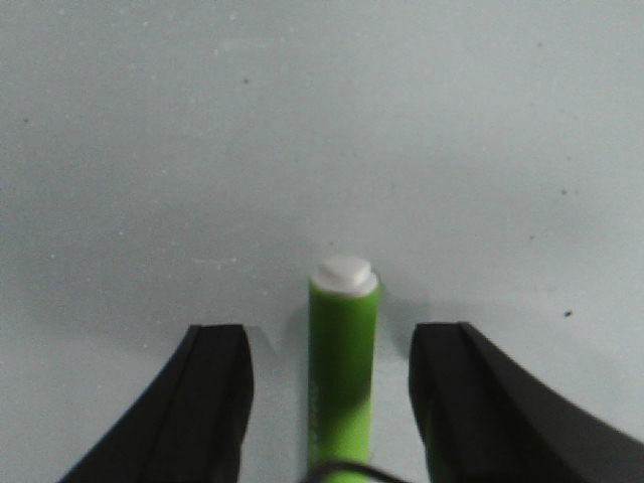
true distance the green marker at (x=342, y=362) to the spot at pixel (x=304, y=371): 17 mm.
direct distance the spot at pixel (x=250, y=317)–the spot at pixel (x=142, y=349): 29 mm.
the green marker at (x=342, y=362) depth: 118 mm.
the spot at pixel (x=67, y=139) distance to camera: 111 mm.
the spot at pixel (x=135, y=42) depth from viewpoint: 106 mm.
distance between the spot at pixel (x=135, y=42) and the spot at pixel (x=213, y=372): 70 mm.
